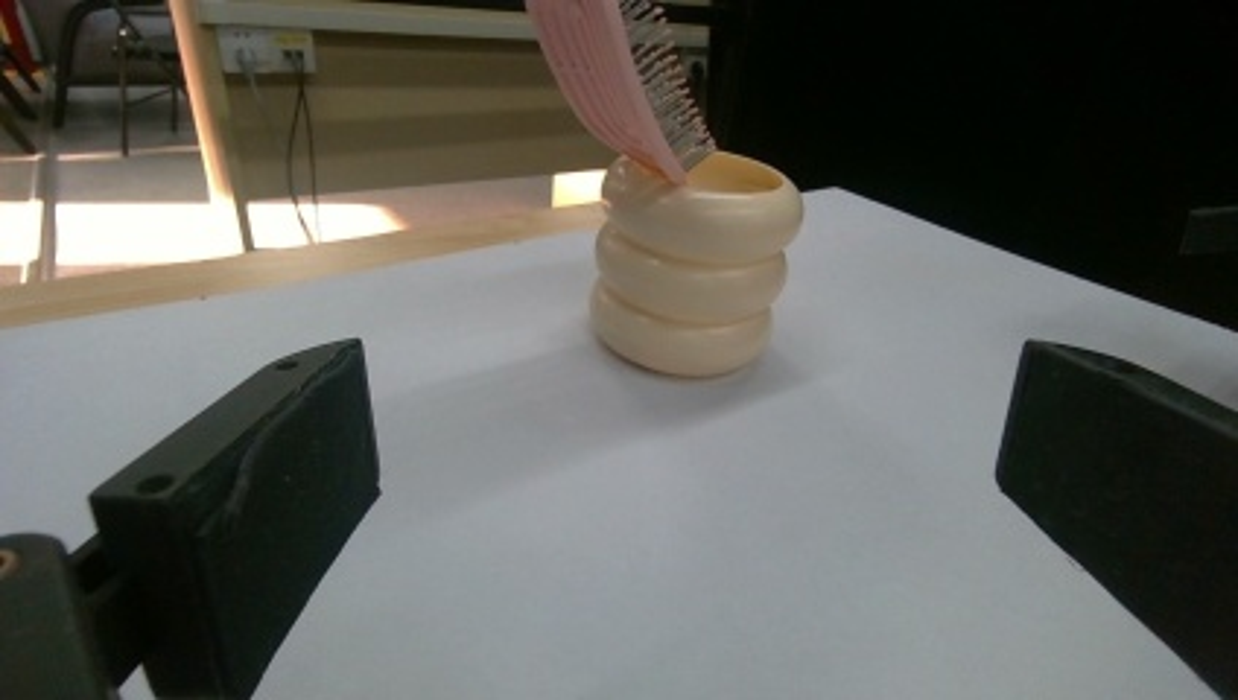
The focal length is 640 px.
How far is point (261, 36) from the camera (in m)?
1.269
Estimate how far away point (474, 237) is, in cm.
51.6
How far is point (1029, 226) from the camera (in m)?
1.144
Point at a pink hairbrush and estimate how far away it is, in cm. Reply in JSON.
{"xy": [608, 48], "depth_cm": 23.5}
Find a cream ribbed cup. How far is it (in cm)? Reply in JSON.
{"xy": [693, 237], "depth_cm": 29.3}
